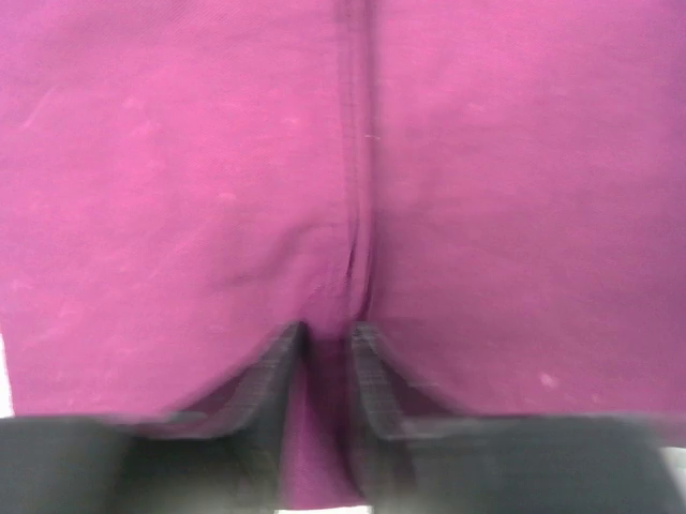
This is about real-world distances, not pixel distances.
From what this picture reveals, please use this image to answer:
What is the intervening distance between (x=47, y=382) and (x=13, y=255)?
0.174ft

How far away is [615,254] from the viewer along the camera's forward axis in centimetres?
13.4

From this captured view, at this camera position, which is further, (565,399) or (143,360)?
(143,360)

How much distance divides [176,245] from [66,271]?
0.161 feet

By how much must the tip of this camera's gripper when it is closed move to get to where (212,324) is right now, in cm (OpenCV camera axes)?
(-4.2, -0.1, 0.3)

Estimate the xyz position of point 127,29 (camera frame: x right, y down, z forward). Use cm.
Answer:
(-8.1, -8.4, 15.1)

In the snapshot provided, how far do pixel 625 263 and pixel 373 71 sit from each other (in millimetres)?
103

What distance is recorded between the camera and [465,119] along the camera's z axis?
0.135 meters

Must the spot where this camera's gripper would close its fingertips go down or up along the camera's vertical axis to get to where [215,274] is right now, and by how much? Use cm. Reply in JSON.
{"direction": "up", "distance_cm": 1.9}

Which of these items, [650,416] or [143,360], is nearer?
[650,416]

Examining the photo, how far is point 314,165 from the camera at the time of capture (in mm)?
140

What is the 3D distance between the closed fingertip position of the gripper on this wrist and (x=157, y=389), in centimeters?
7.2

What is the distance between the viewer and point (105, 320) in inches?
6.29

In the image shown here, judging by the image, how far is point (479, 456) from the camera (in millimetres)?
32

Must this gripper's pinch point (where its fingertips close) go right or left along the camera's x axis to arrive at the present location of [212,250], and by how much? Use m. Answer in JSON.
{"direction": "left", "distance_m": 0.040}

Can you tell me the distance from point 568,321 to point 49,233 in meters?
0.191

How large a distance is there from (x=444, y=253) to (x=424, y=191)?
0.070ft

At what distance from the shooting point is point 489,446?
32mm

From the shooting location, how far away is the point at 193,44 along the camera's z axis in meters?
0.148

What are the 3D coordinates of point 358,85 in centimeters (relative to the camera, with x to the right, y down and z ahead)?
(0.3, -5.7, 13.5)

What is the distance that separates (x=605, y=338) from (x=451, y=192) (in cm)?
6.9

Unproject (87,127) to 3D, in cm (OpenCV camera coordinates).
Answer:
(-9.8, -4.9, 15.3)

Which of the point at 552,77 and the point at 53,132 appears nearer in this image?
the point at 552,77

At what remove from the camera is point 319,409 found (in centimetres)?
13.8

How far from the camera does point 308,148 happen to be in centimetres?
14.0
